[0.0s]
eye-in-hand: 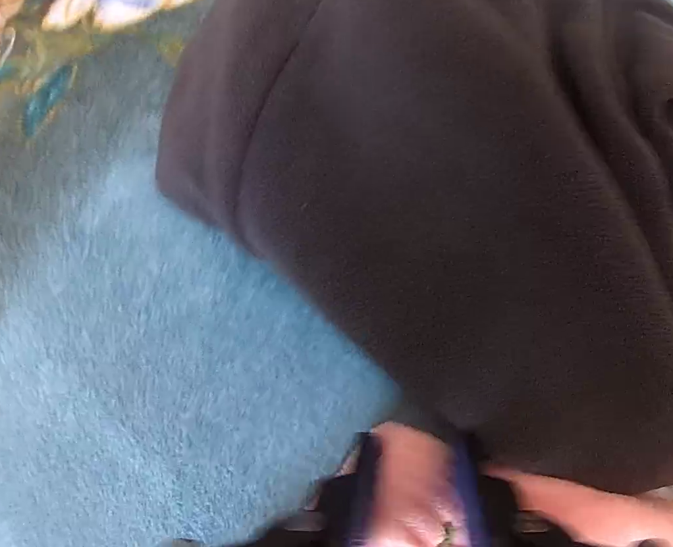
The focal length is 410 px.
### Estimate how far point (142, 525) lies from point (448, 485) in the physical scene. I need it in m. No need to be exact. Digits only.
0.10

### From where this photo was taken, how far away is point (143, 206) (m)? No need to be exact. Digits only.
0.14

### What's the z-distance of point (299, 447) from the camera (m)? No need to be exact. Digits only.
0.12

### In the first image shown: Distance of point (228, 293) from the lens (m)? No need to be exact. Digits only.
0.13

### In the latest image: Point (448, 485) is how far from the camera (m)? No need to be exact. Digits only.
0.09

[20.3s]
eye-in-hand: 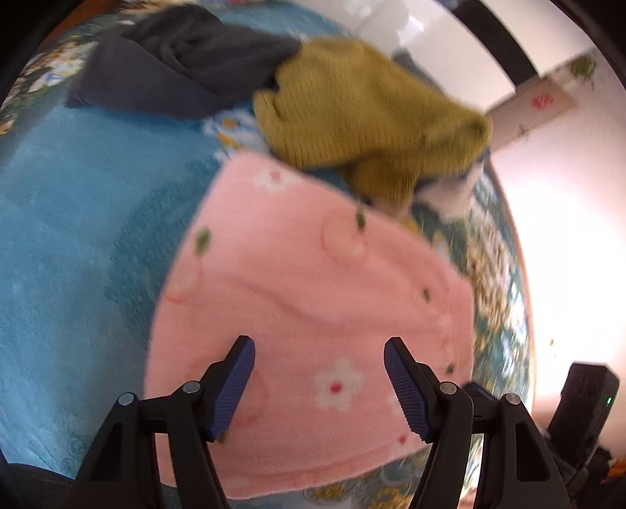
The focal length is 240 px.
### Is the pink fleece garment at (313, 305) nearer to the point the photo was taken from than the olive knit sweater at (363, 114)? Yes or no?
yes

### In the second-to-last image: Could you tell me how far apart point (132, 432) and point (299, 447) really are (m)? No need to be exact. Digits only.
0.06

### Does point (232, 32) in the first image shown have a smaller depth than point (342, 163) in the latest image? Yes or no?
yes

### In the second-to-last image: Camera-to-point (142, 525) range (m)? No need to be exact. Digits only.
0.11

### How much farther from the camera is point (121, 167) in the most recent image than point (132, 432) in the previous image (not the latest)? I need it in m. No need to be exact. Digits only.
0.05

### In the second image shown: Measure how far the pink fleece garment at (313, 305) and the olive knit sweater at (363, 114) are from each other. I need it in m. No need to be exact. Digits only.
0.25

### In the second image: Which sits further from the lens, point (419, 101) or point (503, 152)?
point (503, 152)

